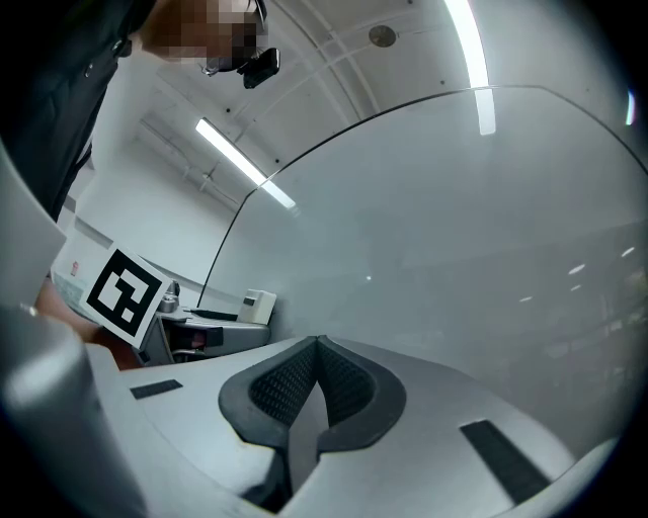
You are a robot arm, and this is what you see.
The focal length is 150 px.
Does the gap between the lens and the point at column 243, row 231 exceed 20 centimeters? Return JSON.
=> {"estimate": true}
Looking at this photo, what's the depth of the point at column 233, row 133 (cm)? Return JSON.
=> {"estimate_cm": 156.1}
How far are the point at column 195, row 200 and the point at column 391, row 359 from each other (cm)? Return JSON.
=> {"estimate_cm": 324.3}
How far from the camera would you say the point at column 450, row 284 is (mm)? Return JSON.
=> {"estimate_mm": 102}
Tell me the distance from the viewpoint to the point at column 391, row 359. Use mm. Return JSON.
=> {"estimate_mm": 66}
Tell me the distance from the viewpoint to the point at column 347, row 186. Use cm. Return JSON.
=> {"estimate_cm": 23.9}
